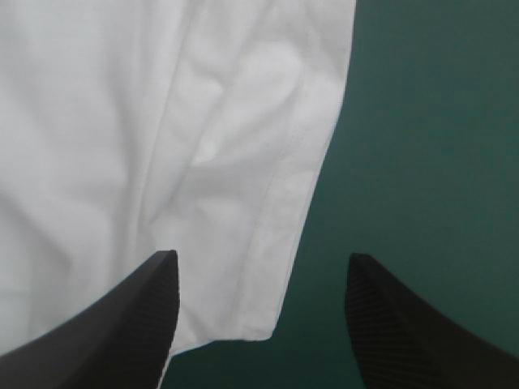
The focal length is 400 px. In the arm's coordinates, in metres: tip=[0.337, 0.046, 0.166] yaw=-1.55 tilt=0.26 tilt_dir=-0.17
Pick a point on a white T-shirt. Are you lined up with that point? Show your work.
White T-shirt: pixel (166, 125)
Going straight down, the gripper lands at: (252, 221)
Gap right in the picture ≈ -0.042 m
Gap up in the picture ≈ 0.048 m
Picture right, in the arm's axes = (cos(yaw), sin(yaw)) = (cos(-1.55), sin(-1.55)) = (0.021, -1.000)
Picture up, in the arm's axes = (-sin(yaw), cos(yaw)) = (1.000, 0.021)
Move = gap right * picture right + gap up * picture up = -0.042 * (0.021, -1.000) + 0.048 * (1.000, 0.021) = (0.047, 0.043) m
Target = tip + move = (0.337, 0.046) + (0.047, 0.043) = (0.384, 0.089) m
Length of the move = sqrt(0.047^2 + 0.043^2) = 0.064 m
Lined up (within 0.02 m)? 0.064 >= 0.02, so no
